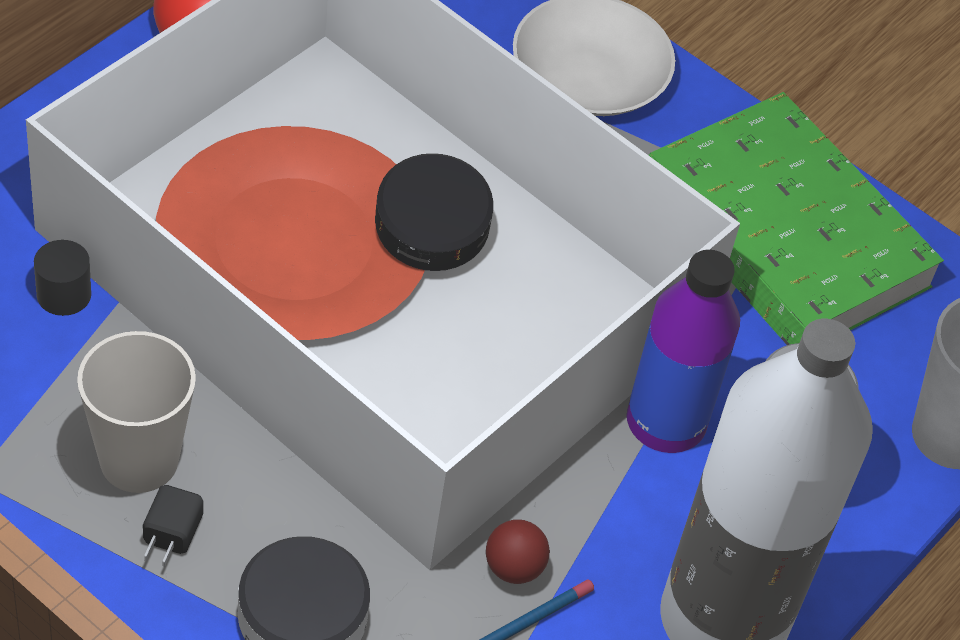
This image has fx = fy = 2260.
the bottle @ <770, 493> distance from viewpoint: 132 centimetres.
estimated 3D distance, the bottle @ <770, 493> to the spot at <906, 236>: 43 centimetres.
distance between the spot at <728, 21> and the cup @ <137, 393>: 179 centimetres.
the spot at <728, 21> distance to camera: 316 centimetres.
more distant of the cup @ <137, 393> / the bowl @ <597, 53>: The bowl.
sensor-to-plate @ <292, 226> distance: 167 centimetres.
